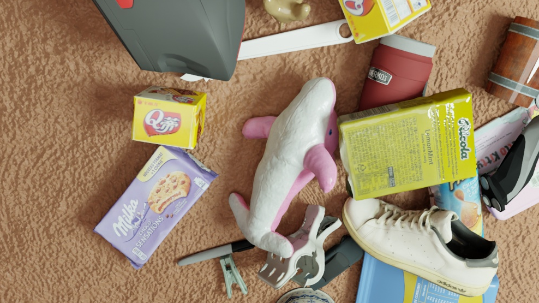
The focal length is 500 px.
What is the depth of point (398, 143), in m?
0.656
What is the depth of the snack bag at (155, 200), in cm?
76.0
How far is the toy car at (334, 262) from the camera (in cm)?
81.8
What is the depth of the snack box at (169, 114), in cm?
69.7
